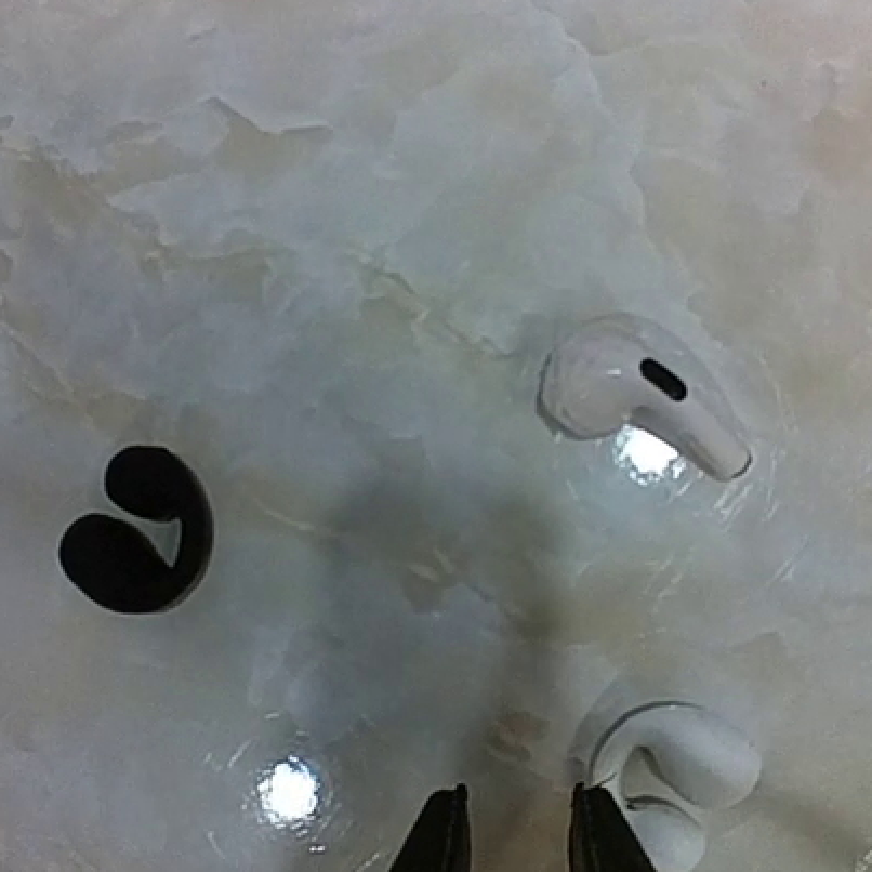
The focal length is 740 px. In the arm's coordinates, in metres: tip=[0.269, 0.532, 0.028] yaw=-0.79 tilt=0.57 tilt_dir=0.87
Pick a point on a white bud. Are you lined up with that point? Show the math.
White bud: at (669, 769)
Where the gripper would land: (523, 786)
Offset right in the image ≈ 0.023 m
Offset up in the image ≈ 0.002 m
Image right, in the arm's axes = (cos(yaw), sin(yaw)) = (cos(-0.79), sin(-0.79)) = (0.704, -0.710)
Image up, in the arm's axes = (-sin(yaw), cos(yaw)) = (0.710, 0.704)
Move = offset right * image right + offset up * image up = 0.023 * (0.704, -0.710) + 0.002 * (0.710, 0.704) = (0.018, -0.015) m
New position = tip + move = (0.269, 0.532) + (0.018, -0.015) = (0.287, 0.517) m
Length of the move = sqrt(0.018^2 + (-0.015)^2) = 0.023 m
Lined up (within 0.02 m)? 0.023 >= 0.02, so no
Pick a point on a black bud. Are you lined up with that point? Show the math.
Black bud: at (139, 529)
Where the gripper would land: (523, 786)
Offset right in the image ≈ -0.065 m
Offset up in the image ≈ 0.041 m
Image right, in the arm's axes = (cos(yaw), sin(yaw)) = (cos(-0.79), sin(-0.79)) = (0.704, -0.710)
Image up, in the arm's axes = (-sin(yaw), cos(yaw)) = (0.710, 0.704)
Move = offset right * image right + offset up * image up = -0.065 * (0.704, -0.710) + 0.041 * (0.710, 0.704) = (-0.017, 0.075) m
New position = tip + move = (0.269, 0.532) + (-0.017, 0.075) = (0.252, 0.607) m
Length of the move = sqrt((-0.017)^2 + 0.075^2) = 0.077 m
Lined up (within 0.02 m)? 0.077 >= 0.02, so no
